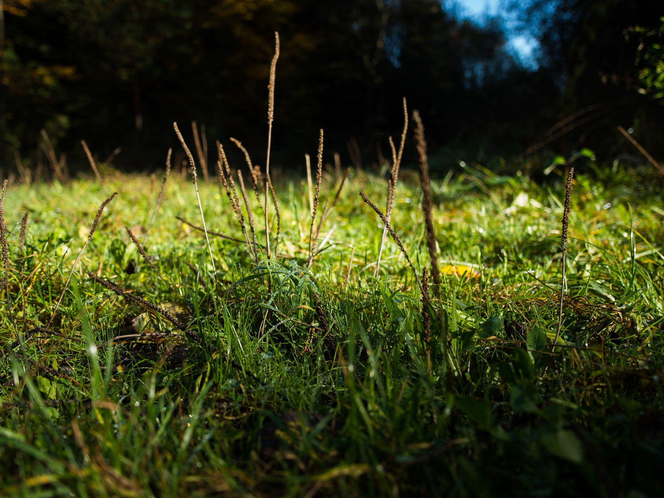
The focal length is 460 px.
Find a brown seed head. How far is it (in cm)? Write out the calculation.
Pixel: (567, 208)
Opposite edges: (563, 251), (570, 168)
Size in the image = √((570 − 563)² + (251 − 168)²) = 83 px
Real size ≈ 6.8 cm
Depth = focal length × real size / size in the image = 460 × 6.8 / 83 = 37.7 cm
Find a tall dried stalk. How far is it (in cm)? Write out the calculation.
Pixel: (269, 137)
Opposite edges: (269, 257), (276, 32)
Size in the image = √((276 − 269)² + (257 − 32)²) = 225 px
Real size ≈ 21.6 cm
Depth = focal length × real size / size in the image = 460 × 21.6 / 225 = 44.2 cm
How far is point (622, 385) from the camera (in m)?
0.37
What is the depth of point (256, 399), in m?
0.38
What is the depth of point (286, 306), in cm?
46.8
